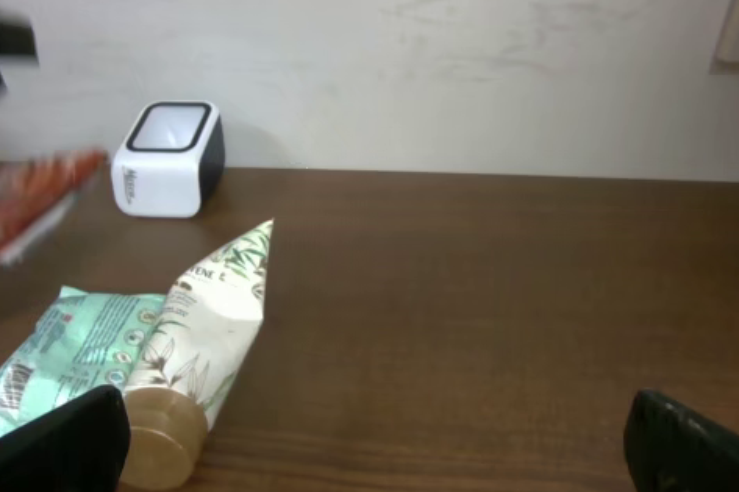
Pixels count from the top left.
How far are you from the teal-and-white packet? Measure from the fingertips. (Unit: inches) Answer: 10.8 in
